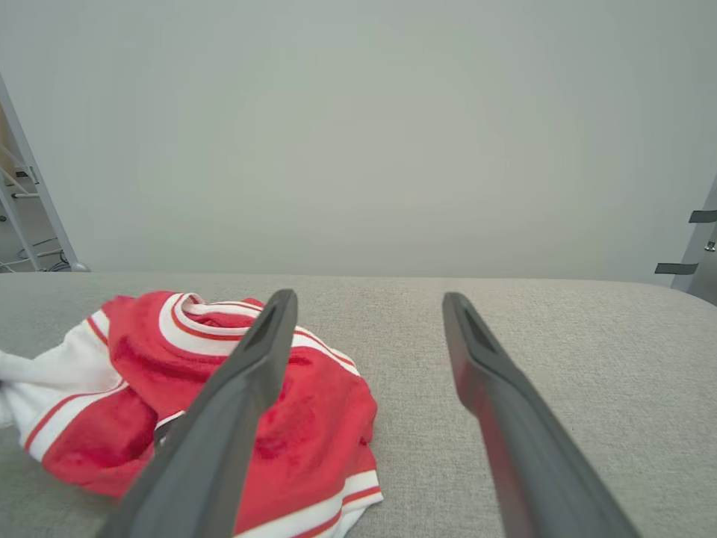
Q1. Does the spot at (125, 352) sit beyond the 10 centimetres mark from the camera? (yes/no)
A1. Yes.

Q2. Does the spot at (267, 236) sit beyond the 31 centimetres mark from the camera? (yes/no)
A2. Yes.

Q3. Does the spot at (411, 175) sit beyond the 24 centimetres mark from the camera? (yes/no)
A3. Yes.

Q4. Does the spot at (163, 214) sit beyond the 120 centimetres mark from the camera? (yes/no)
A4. No.

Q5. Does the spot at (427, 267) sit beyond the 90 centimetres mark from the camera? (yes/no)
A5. No.

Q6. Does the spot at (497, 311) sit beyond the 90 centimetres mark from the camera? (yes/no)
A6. No.

